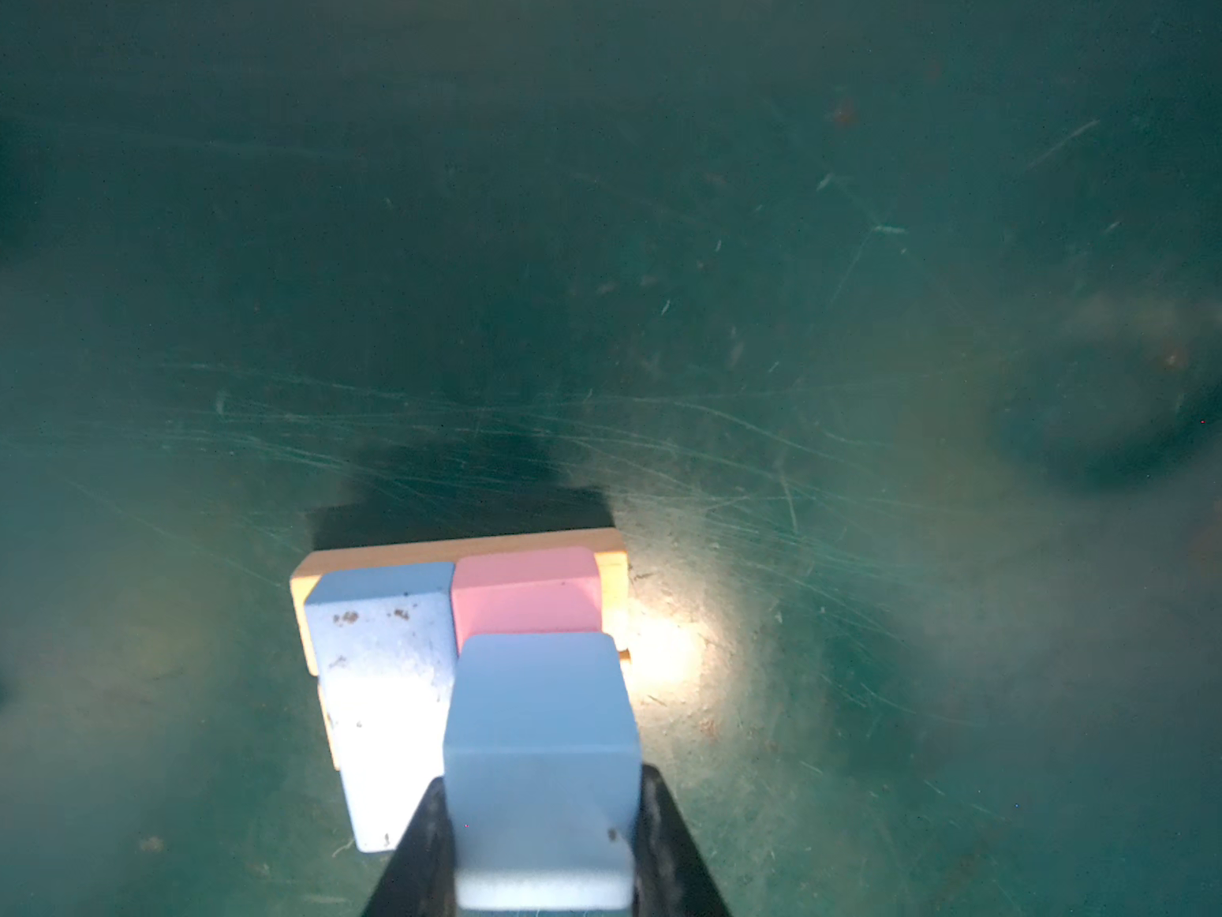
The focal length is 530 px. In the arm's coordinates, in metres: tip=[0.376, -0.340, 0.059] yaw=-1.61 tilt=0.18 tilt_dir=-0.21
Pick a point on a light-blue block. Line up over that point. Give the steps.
Light-blue block: at (541, 737)
Spot straight below the gripper: (529, 795)
Error right in the image ~ 0.001 m
Error up in the image ~ 0.019 m
Image right, in the arm's axes = (cos(yaw), sin(yaw)) = (cos(-1.61), sin(-1.61)) = (-0.039, -0.999)
Image up, in the arm's axes = (-sin(yaw), cos(yaw)) = (0.999, -0.039)
Move = error right * image right + error up * image up = 0.001 * (-0.039, -0.999) + 0.019 * (0.999, -0.039) = (0.019, -0.002) m
New position = tip + move = (0.376, -0.340) + (0.019, -0.002) = (0.395, -0.342) m
Length of the move = sqrt(0.019**2 + (-0.002)**2) = 0.019 m
Lined up before the move (within 0.02 m)? 0.019 < 0.02, so yes
